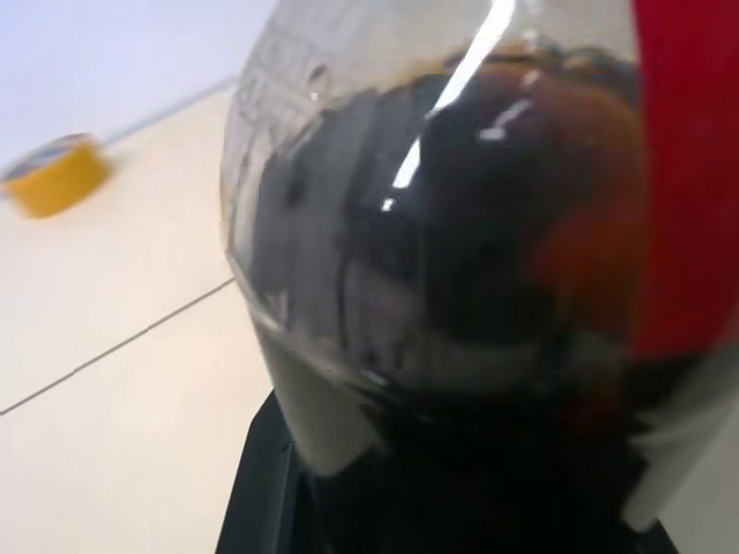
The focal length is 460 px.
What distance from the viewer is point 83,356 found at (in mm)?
249

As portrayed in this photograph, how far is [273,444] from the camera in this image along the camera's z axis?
7.7cm

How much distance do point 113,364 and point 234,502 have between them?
0.686 ft

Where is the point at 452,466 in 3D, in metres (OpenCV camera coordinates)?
(0.017, 0.038, 0.093)

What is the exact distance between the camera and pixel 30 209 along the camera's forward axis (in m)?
0.415

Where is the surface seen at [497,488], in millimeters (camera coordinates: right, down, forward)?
(28, 45, 97)

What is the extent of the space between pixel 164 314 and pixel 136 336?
1.8 cm

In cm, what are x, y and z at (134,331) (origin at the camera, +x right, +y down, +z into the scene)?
(-12.9, 2.9, 25.2)

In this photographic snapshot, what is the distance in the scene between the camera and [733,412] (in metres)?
0.166

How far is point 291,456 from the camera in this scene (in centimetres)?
7.7

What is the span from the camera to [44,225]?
16.26 inches

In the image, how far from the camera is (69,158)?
1.346 ft

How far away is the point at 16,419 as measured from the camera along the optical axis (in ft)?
0.747

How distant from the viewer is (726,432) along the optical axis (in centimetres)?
15.8
